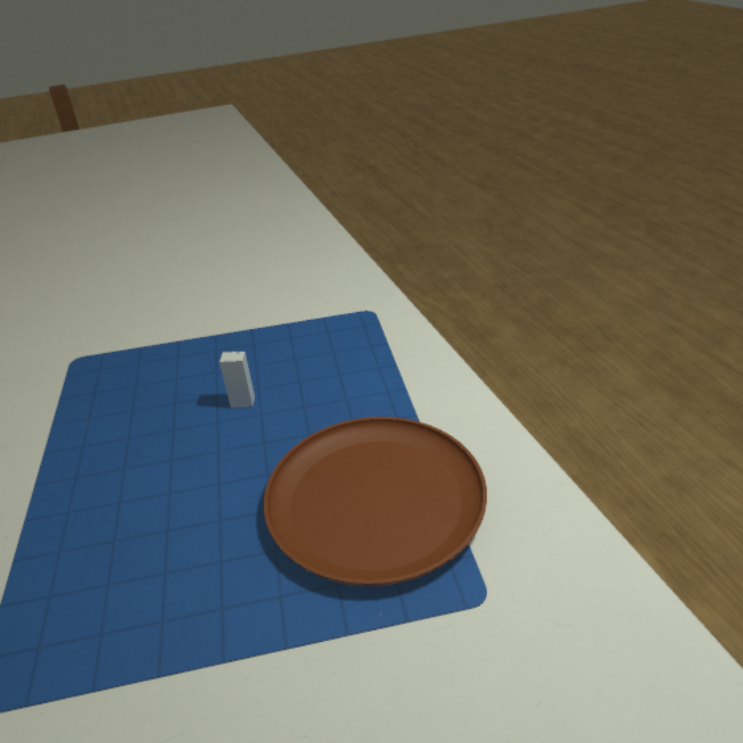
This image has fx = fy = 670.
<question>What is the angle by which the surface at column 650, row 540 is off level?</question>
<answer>0 deg</answer>
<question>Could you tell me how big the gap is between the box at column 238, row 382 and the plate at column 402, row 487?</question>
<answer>79 mm</answer>
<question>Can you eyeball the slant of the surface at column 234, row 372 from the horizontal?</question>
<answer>90 deg</answer>
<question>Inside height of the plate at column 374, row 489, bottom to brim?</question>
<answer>11 mm</answer>
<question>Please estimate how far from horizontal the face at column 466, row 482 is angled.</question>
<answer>22 deg</answer>
